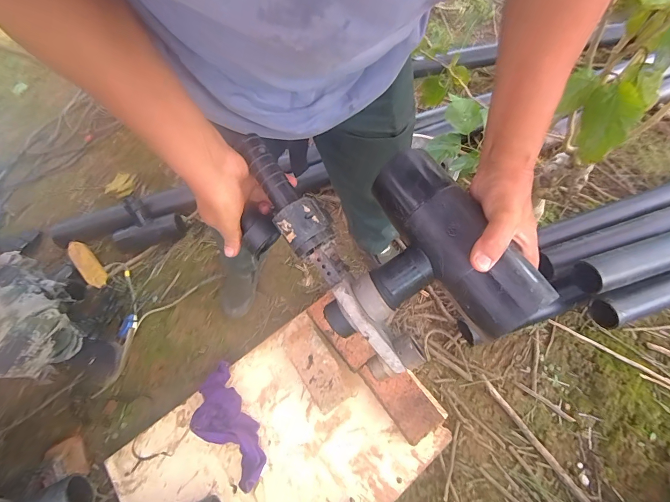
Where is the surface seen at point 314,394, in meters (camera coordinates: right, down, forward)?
(-0.055, 0.381, 0.900)

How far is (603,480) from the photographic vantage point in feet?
2.732

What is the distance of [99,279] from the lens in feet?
3.678

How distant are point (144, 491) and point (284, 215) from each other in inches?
34.35

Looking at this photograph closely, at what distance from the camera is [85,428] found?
92.2cm

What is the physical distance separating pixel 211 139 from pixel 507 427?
98.7 centimetres

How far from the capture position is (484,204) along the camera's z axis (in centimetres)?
35.9

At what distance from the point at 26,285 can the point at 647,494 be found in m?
1.532

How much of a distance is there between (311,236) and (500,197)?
0.676 ft

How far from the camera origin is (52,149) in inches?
55.47

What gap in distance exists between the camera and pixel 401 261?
394 millimetres

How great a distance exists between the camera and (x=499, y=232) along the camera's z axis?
32.8cm

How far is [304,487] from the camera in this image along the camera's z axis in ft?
2.757

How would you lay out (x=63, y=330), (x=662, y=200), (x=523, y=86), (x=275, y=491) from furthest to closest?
(x=662, y=200) → (x=275, y=491) → (x=63, y=330) → (x=523, y=86)

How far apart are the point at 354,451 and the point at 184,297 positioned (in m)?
0.701

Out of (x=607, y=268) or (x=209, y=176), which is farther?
(x=607, y=268)

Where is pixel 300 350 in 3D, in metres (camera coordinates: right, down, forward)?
(-0.096, 0.280, 0.952)

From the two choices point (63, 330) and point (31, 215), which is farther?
point (31, 215)

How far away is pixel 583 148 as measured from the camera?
0.555m

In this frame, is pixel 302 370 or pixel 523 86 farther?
pixel 302 370

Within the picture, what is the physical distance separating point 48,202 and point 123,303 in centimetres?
57.6

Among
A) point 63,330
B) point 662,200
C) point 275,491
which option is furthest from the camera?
point 662,200

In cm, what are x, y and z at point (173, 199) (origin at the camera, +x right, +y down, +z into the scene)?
(-59.7, -19.1, 125.0)
